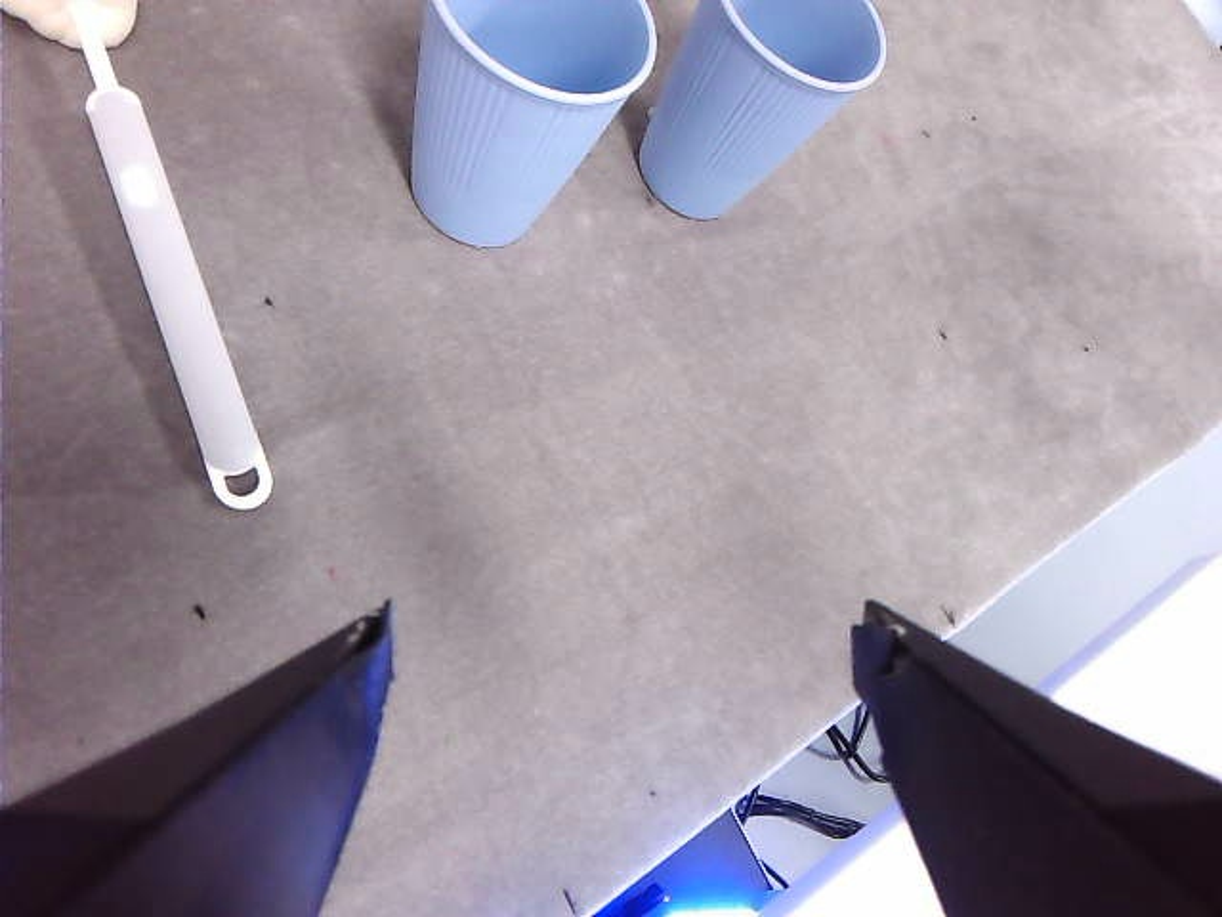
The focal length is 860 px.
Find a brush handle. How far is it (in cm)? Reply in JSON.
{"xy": [168, 295], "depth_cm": 30.6}
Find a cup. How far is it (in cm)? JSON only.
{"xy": [749, 106], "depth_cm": 35.5}
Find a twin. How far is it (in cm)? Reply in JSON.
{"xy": [506, 125], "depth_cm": 30.4}
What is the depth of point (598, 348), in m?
0.390
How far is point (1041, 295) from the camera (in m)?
0.533
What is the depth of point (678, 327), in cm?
41.3
